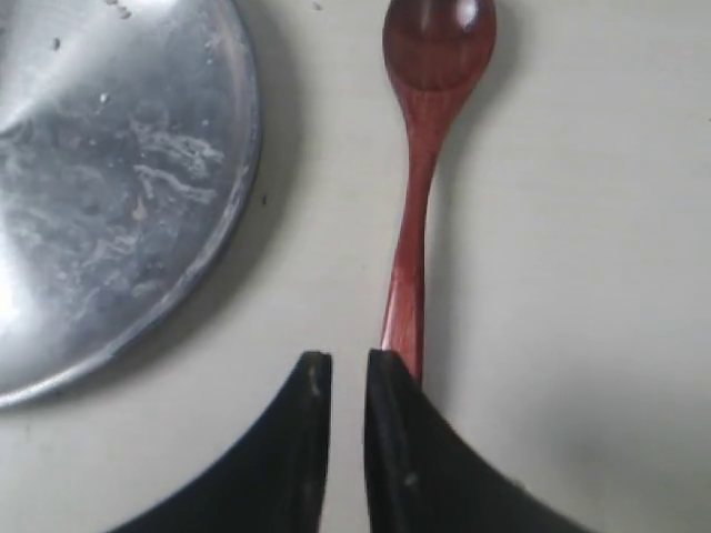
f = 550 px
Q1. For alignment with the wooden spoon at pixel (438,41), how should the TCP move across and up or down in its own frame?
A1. The gripper should go 3 cm to the right and 7 cm up.

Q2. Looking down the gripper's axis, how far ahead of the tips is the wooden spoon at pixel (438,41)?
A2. Around 11 cm forward.

